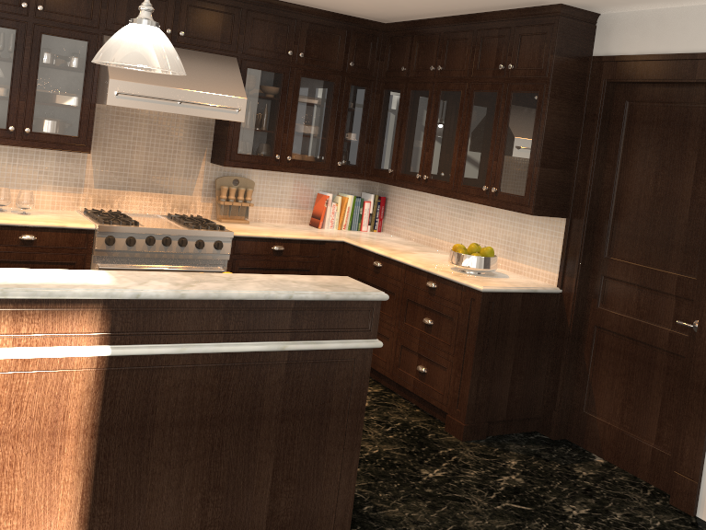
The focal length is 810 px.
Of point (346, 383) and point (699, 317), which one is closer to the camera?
point (346, 383)

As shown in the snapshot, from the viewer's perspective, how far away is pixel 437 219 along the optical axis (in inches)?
241

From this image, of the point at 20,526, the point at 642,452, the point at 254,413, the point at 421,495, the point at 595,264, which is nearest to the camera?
the point at 20,526

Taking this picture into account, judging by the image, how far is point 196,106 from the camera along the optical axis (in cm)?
539

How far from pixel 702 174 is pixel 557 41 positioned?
113 centimetres

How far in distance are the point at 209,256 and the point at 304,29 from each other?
1836mm

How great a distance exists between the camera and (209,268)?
5642mm

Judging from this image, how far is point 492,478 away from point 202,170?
315 cm

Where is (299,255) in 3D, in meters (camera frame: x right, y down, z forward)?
(-0.39, -0.07, 5.97)

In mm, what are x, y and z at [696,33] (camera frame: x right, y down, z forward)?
(1817, -1219, 4142)

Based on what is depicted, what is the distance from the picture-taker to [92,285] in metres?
2.64

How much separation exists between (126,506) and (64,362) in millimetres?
558

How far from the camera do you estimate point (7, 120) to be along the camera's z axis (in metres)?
5.13

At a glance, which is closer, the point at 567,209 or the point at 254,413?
the point at 254,413

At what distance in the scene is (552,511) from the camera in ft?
13.2

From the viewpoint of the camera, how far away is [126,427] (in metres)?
2.76

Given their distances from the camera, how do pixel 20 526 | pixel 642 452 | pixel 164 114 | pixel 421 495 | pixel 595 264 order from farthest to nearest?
pixel 164 114 → pixel 595 264 → pixel 642 452 → pixel 421 495 → pixel 20 526

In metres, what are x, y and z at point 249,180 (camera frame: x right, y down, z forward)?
(-0.79, -0.65, 6.25)

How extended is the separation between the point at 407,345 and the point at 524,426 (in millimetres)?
886

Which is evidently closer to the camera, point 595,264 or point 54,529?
point 54,529

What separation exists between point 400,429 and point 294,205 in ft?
7.60

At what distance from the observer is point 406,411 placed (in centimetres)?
521

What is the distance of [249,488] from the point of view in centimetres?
303
